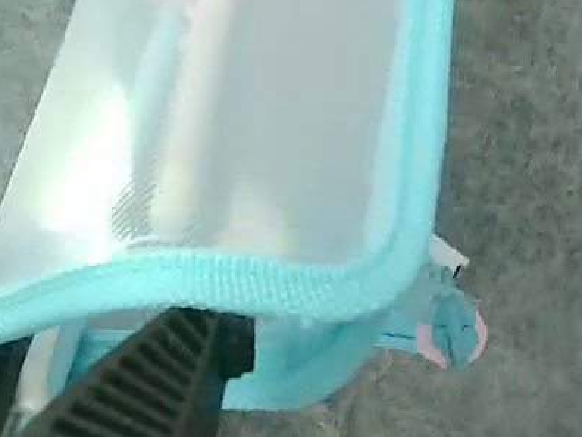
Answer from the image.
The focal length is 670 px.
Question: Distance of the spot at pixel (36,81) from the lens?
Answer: ~0.275m

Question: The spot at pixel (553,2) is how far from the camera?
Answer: ~0.274m

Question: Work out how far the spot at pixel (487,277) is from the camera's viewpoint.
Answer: ~0.272m

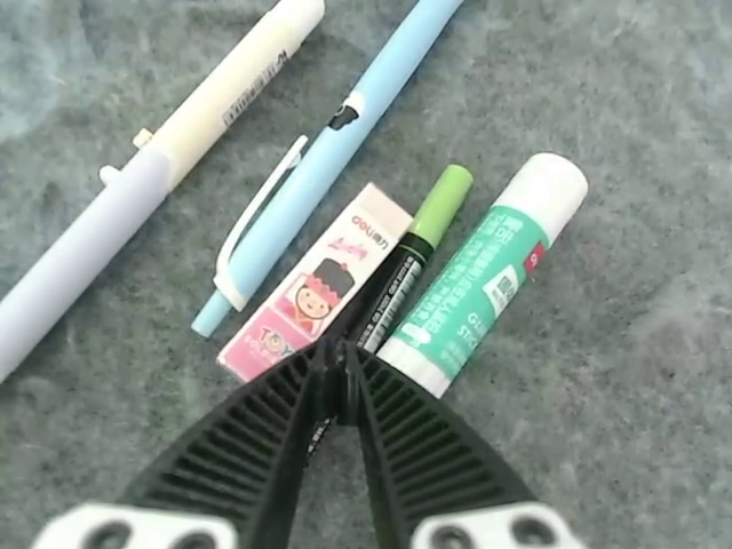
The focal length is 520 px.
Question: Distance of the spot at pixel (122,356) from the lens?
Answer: ~0.132m

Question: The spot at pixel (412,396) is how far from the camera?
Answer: ~0.107m

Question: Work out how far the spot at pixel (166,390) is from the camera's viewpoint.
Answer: ~0.133m

